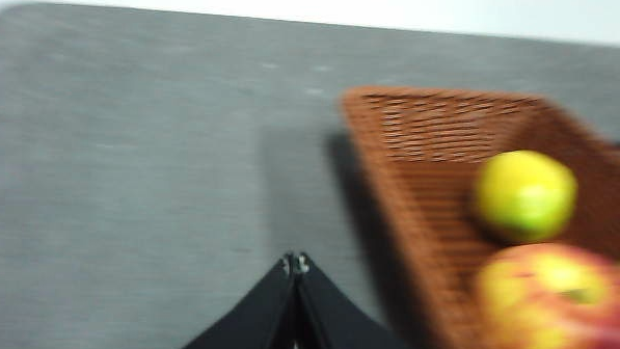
how far is the hand from the brown wicker basket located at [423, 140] at the finger tips
Use centimetres.
Answer:
29.6 cm
What's the sideways correction so the jaws line up with the lemon, in centimetres?
Answer:
Right: 14.3 cm
The lemon: how far in front of the fingers, along the direction the hand points, in centimetres?
Answer:
16.0 cm
